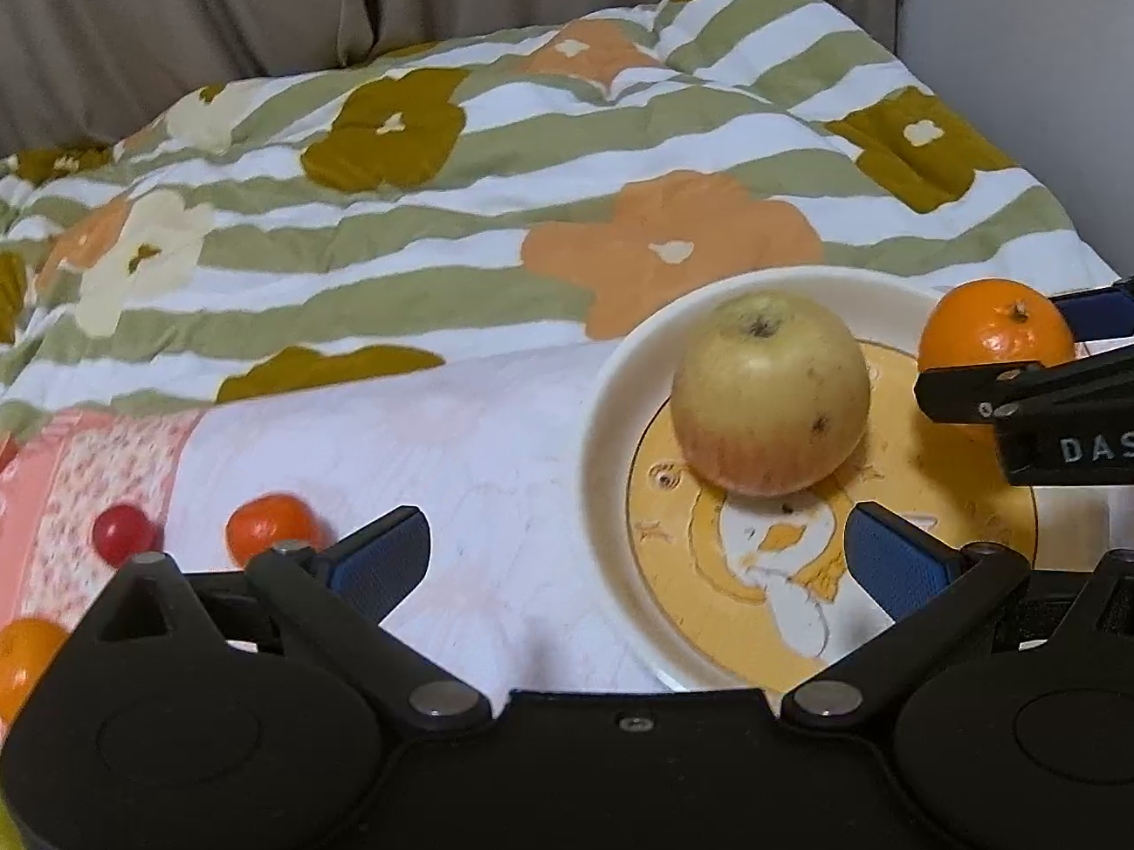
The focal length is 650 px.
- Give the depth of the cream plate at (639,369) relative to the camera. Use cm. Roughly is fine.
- 25 cm.
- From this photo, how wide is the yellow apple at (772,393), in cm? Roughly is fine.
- I'd put it at 7 cm.
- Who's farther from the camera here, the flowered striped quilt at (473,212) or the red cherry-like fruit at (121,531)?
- Farther: the flowered striped quilt
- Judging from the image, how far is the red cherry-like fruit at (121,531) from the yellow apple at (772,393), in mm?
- I get 279 mm.
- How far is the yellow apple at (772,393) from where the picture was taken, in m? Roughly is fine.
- 0.20 m.
